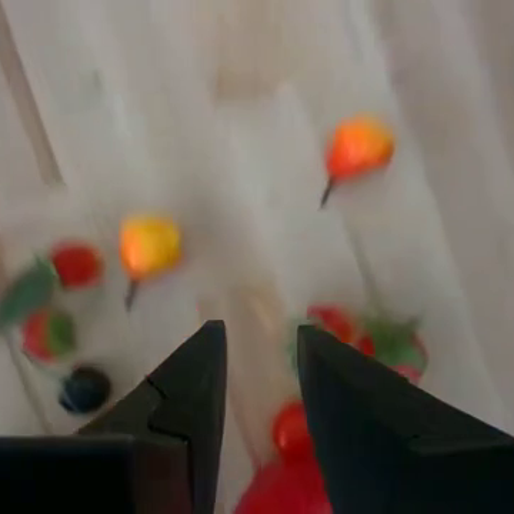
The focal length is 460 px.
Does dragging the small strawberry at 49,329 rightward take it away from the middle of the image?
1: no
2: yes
1
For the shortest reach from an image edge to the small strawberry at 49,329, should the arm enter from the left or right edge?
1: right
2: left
2
